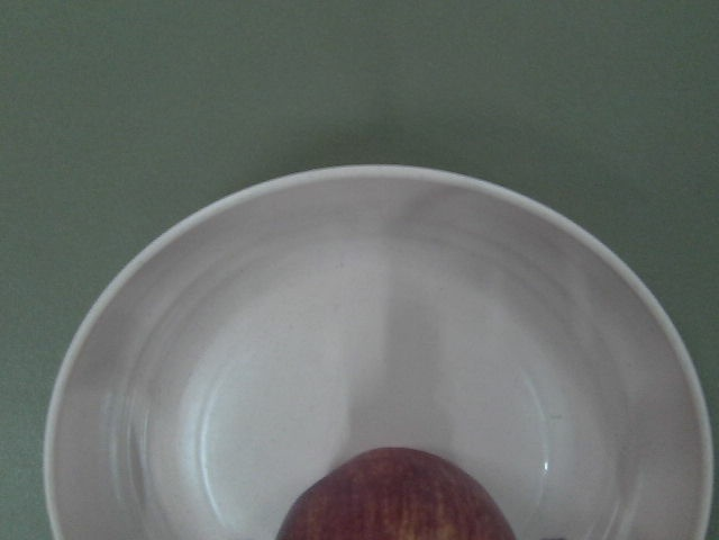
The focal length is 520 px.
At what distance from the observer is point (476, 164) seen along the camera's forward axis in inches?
6.45

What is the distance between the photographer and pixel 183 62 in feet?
0.527

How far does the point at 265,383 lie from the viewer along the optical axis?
0.171 meters

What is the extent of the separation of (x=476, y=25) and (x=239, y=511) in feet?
0.574

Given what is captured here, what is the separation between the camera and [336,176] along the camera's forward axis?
0.136 metres

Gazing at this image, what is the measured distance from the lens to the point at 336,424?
0.172m

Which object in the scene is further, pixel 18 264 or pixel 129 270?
pixel 18 264

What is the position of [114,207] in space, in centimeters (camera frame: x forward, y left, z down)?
(17.1, 8.0, -2.1)

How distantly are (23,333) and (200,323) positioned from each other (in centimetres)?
6.8

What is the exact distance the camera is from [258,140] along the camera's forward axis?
165mm

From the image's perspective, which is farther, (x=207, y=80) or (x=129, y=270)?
(x=207, y=80)

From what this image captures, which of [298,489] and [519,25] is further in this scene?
[298,489]

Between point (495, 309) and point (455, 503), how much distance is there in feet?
0.190

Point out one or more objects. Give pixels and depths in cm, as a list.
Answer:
- plate [372,325]: 16.6 cm

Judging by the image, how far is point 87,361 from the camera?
0.150 metres

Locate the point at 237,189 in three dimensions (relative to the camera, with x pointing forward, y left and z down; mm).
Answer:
(168, 39, -27)

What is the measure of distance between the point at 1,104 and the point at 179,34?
6.2cm

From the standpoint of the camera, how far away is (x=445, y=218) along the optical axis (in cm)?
15.0
